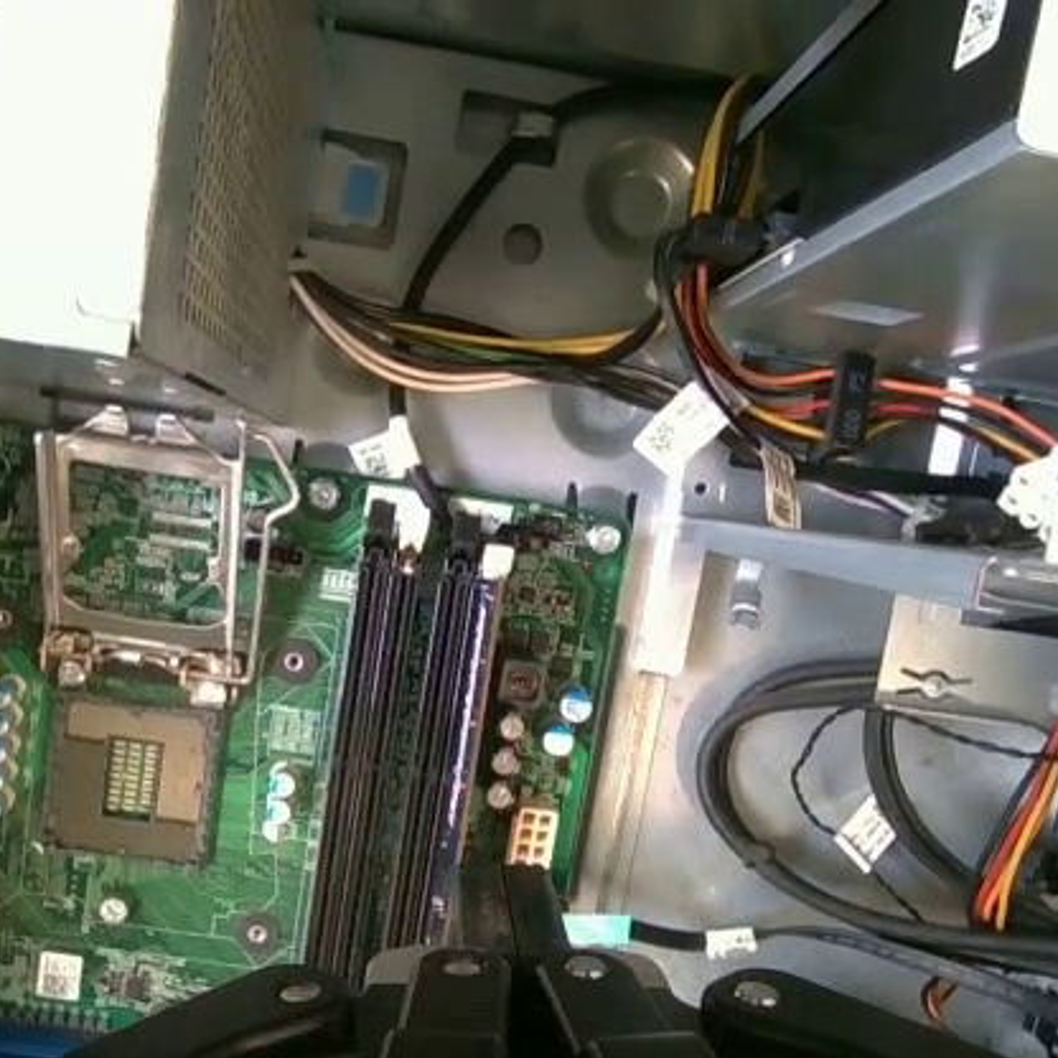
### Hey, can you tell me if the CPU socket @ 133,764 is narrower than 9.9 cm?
yes

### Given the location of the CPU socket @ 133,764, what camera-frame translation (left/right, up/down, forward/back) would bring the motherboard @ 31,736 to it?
2.6 cm right / 0.7 cm down / 0.2 cm forward

